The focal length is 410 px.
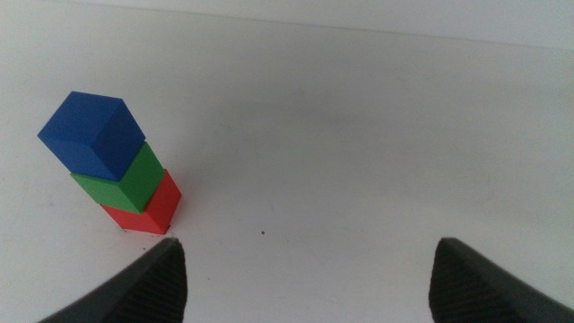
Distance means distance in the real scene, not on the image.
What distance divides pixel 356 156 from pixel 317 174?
0.170 feet

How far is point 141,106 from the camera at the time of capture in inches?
21.08

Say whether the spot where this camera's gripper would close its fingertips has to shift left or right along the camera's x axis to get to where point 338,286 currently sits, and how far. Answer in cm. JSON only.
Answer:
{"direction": "right", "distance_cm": 4.3}

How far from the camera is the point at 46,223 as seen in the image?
446 mm

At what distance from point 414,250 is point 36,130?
18.85 inches

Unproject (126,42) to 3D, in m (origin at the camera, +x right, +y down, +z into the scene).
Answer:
(-0.239, -0.176, 0.607)

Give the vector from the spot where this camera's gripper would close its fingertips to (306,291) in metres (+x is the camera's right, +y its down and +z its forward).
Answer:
(0.012, 0.093, 0.270)

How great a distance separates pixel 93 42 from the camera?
2.002ft

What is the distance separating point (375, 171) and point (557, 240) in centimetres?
18.8

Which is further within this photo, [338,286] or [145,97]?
[145,97]

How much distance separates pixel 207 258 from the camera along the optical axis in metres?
0.413

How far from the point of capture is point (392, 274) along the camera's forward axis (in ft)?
1.288

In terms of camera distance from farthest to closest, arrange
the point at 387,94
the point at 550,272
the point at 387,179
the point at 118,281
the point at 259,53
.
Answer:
1. the point at 259,53
2. the point at 387,94
3. the point at 387,179
4. the point at 550,272
5. the point at 118,281

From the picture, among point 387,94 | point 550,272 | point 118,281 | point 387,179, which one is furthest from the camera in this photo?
point 387,94

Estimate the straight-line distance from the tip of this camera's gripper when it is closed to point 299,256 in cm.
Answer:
29.7

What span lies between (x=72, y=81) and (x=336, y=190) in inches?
15.74

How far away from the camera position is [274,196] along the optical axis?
1.475 ft

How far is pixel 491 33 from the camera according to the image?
563 millimetres

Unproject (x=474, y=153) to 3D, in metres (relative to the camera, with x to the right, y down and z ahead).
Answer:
(0.214, -0.008, 0.464)

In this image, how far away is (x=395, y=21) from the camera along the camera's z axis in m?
0.592

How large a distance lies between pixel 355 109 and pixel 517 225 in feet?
0.734

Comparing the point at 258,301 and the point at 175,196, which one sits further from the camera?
the point at 175,196

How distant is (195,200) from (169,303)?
357 millimetres

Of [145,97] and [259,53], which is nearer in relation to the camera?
[145,97]

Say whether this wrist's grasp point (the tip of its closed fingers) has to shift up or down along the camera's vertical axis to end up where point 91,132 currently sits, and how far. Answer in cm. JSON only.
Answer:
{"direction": "up", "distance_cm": 5.3}

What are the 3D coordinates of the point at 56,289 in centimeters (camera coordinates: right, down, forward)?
(-22.8, 12.7, 40.4)

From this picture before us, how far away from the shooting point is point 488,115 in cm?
49.7
